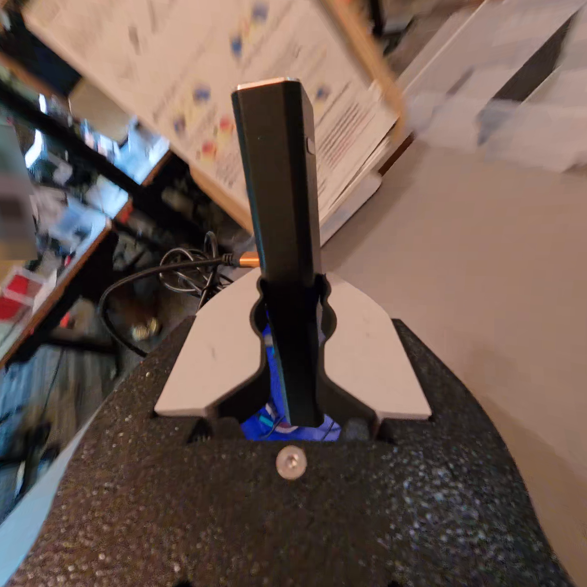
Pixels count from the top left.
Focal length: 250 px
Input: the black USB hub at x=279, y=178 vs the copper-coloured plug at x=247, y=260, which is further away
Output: The copper-coloured plug
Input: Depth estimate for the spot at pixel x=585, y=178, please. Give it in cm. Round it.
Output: 35 cm
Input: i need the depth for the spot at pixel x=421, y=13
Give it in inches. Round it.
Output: 71 in
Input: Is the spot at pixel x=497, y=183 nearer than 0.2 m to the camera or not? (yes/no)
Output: No
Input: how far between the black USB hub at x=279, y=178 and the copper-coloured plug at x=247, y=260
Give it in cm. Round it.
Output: 6 cm
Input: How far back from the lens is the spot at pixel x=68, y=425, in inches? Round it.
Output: 83 in
